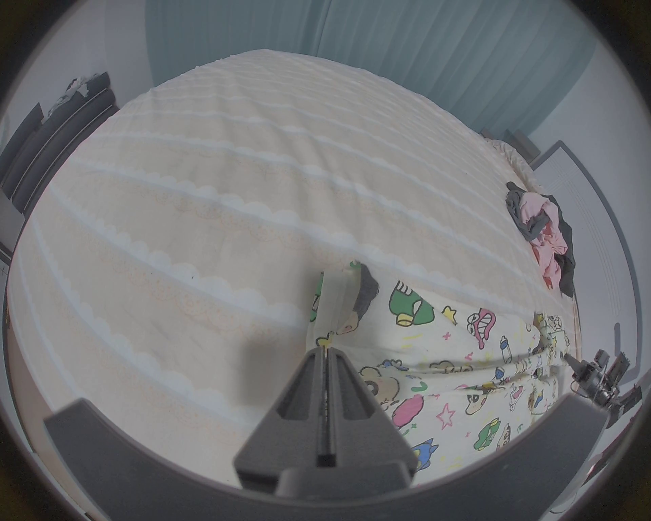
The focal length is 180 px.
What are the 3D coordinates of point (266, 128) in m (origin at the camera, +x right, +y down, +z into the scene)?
(-0.082, -0.186, 0.206)

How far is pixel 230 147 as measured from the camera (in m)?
0.18

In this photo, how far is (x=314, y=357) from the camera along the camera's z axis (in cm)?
7.6

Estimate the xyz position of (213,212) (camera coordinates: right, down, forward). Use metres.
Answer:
(-0.100, -0.043, 0.140)

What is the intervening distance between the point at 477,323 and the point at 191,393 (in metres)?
0.27

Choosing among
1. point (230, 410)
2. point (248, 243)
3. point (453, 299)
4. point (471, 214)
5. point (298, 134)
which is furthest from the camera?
point (471, 214)

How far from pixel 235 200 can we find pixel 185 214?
0.160 ft

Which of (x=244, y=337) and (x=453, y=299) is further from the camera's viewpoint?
(x=453, y=299)

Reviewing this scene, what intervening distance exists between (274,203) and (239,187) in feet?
0.14

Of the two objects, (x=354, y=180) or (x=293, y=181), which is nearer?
(x=293, y=181)

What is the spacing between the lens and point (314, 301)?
12.7cm

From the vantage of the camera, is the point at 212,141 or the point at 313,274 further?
the point at 212,141

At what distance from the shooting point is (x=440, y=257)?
18.1 centimetres

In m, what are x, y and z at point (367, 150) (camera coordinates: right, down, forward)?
(0.064, -0.165, 0.234)

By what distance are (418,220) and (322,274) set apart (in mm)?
144

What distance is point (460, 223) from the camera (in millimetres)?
223

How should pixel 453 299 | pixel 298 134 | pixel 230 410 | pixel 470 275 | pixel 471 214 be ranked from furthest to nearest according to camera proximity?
1. pixel 471 214
2. pixel 298 134
3. pixel 470 275
4. pixel 453 299
5. pixel 230 410

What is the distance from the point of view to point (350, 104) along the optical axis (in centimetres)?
31.0

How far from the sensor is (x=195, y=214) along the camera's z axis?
5.30 inches

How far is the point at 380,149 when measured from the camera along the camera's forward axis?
0.25 metres

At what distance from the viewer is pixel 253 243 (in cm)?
13.8

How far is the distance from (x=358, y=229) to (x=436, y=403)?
0.18 metres

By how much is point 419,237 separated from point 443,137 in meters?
0.46
